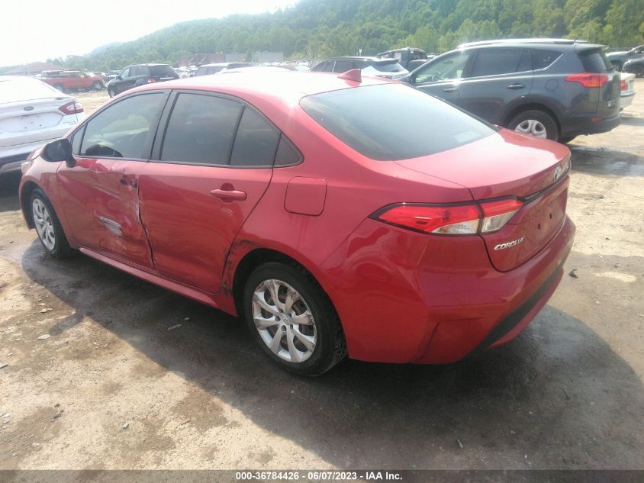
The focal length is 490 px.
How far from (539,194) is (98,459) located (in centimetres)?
245

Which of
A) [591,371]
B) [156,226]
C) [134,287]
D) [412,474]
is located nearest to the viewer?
[412,474]

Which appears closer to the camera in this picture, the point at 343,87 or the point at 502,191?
the point at 502,191

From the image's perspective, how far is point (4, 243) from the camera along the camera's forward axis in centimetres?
523

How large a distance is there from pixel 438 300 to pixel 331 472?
896mm

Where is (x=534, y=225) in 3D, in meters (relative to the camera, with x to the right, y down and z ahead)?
(1.01, -0.08, 2.31)

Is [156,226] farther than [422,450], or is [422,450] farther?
[156,226]

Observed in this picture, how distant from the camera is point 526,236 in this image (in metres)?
2.25

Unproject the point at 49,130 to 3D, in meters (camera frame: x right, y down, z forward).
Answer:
(-3.86, -1.57, 6.91)

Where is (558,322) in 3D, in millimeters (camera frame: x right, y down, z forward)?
(1541, 528, 3172)

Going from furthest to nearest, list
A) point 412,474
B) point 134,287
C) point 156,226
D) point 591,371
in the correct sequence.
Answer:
1. point 134,287
2. point 156,226
3. point 591,371
4. point 412,474

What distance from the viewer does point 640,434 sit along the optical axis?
2.24m

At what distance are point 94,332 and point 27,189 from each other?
81.2 inches

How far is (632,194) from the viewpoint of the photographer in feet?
18.3

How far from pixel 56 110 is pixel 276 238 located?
6.09 m

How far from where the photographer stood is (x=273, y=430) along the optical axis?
7.90ft

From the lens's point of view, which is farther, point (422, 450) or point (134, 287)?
point (134, 287)

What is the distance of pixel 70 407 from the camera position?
8.74ft

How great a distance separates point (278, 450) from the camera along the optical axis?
2283 mm

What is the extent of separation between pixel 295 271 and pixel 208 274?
2.48 feet

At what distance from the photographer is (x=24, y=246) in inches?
202

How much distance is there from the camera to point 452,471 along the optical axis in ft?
6.89

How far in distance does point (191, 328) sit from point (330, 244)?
5.21 ft
